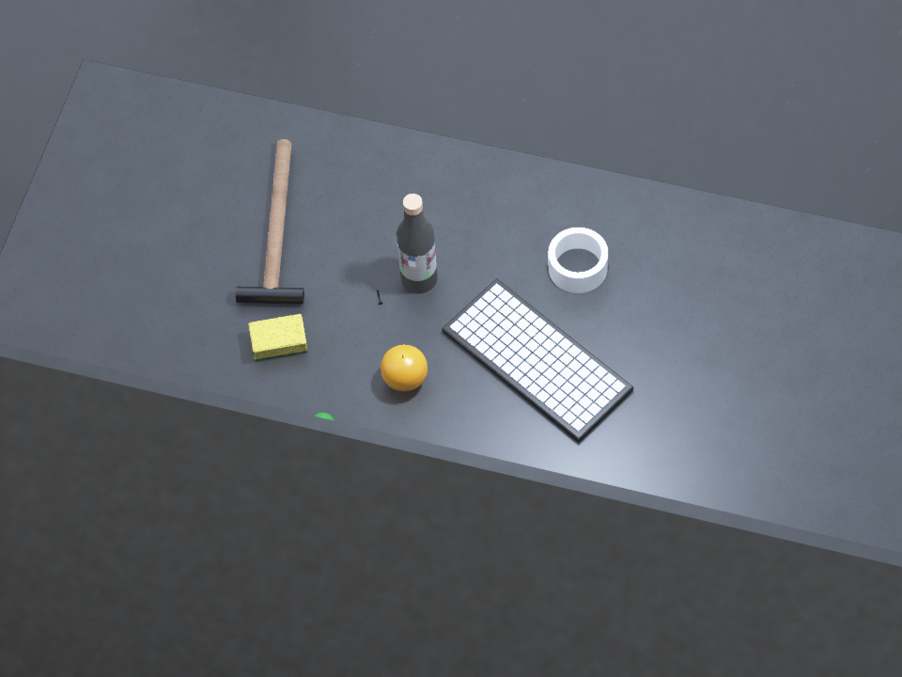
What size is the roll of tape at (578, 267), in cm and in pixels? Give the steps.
Actual span ~ 10.9 cm
Endpoints: (578, 228), (578, 292)
Apparent span = 292 - 228 = 64 px
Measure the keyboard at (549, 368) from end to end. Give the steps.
Actual span ~ 29.9 cm
Endpoints: (469, 303), (606, 415)
Apparent span = sqrt((606 - 469)**2 + (415 - 303)**2) = 177 px
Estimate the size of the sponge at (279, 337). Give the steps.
Actual span ~ 8.5 cm
Endpoints: (252, 342), (304, 333)
Apparent span = sqrt((304 - 252)**2 + (342 - 333)**2) = 53 px
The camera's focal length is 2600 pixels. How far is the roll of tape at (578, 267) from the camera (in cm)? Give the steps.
Depth = focal length * actual span / apparent span = 2600 * 10.9 / 64 = 442.8 cm
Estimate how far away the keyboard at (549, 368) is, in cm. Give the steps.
Depth = focal length * actual span / apparent span = 2600 * 29.9 / 177 = 439.2 cm
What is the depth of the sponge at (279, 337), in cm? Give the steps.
Depth = focal length * actual span / apparent span = 2600 * 8.5 / 53 = 417.0 cm
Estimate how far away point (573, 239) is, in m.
4.282
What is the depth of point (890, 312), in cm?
422.7
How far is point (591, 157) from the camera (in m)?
5.469
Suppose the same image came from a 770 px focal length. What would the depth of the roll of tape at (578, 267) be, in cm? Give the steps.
Depth = focal length * actual span / apparent span = 770 * 10.9 / 64 = 131.1 cm
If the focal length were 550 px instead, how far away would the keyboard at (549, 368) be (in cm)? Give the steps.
Depth = focal length * actual span / apparent span = 550 * 29.9 / 177 = 92.9 cm
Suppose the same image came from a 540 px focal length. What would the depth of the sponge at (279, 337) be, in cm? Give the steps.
Depth = focal length * actual span / apparent span = 540 * 8.5 / 53 = 86.6 cm
